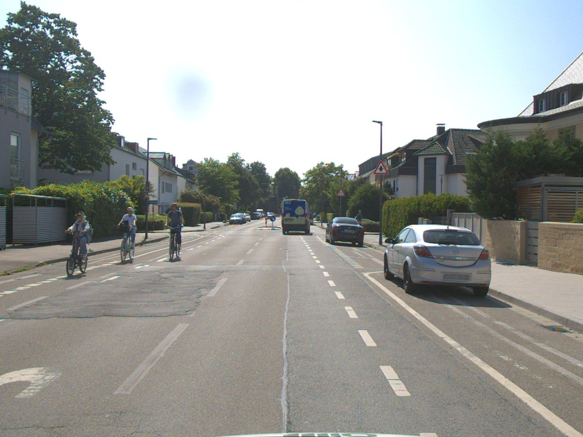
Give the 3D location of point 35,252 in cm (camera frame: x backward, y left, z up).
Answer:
(-2116, 917, -118)

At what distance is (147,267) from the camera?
1628 cm

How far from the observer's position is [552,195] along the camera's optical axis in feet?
62.1

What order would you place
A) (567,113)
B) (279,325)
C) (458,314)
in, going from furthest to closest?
(567,113)
(458,314)
(279,325)

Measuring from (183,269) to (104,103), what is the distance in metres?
33.1

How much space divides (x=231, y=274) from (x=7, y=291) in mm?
4942

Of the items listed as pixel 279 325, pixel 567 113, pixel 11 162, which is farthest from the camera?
pixel 567 113

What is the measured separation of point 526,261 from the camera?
18.7 meters

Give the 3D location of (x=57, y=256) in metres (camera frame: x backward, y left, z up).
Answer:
(-20.28, 8.01, -1.25)

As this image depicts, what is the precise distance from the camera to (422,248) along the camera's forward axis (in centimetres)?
1184

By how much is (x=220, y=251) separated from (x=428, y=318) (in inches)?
583

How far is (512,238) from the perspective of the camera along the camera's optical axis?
63.9ft

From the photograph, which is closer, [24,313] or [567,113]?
[24,313]

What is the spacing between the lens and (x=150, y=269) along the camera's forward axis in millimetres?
16207

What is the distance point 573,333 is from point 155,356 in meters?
5.99

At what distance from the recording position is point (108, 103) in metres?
45.9

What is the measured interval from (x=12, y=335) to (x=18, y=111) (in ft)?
98.4

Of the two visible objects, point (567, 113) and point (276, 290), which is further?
point (567, 113)

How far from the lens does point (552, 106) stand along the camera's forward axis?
118ft

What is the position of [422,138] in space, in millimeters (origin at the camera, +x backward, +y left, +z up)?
(-65601, -14642, 8511)

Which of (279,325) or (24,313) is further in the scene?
(24,313)

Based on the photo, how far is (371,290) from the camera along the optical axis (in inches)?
472

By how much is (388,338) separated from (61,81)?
3751 centimetres
